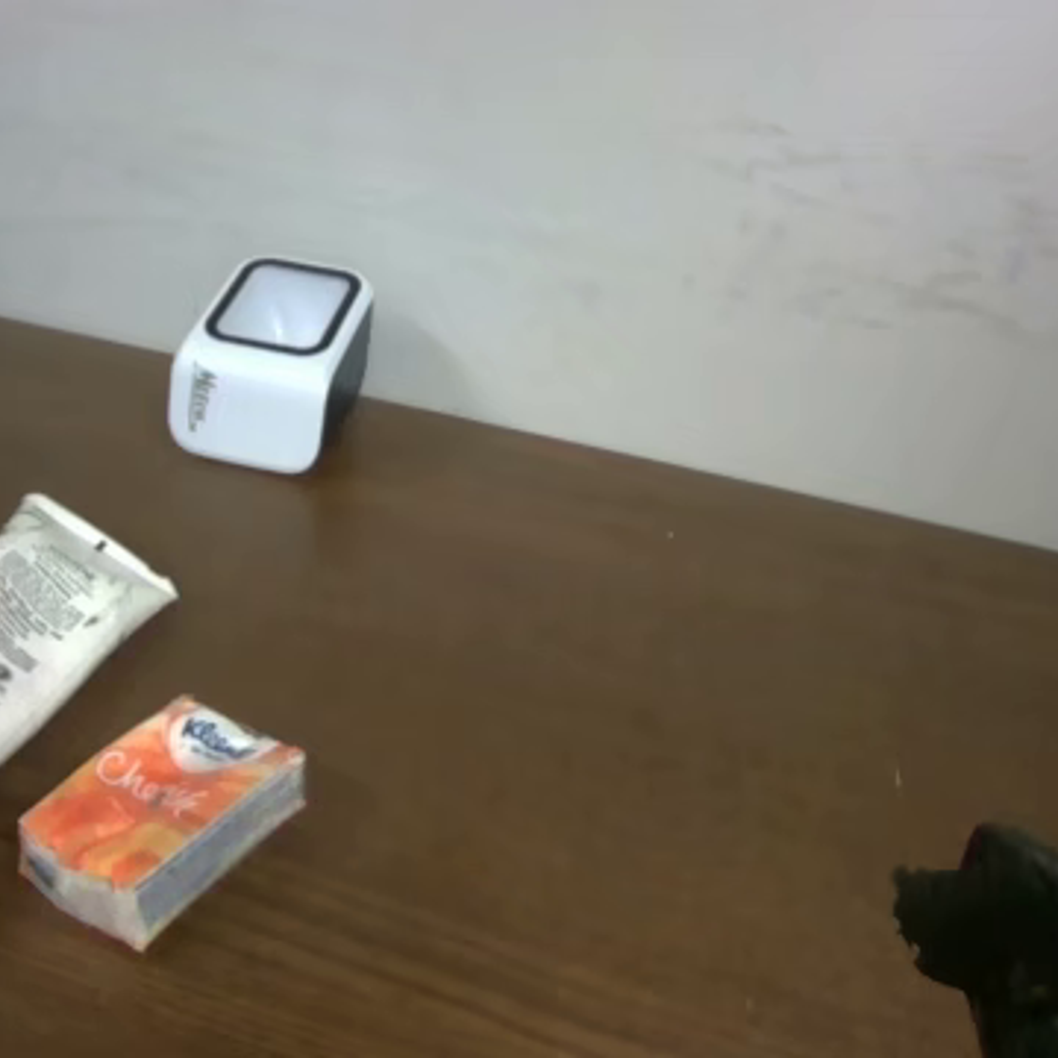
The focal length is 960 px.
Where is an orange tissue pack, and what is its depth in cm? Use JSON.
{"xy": [166, 806], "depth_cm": 28.5}
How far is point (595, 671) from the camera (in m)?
0.42
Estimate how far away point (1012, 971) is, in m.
0.08
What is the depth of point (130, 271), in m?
0.66
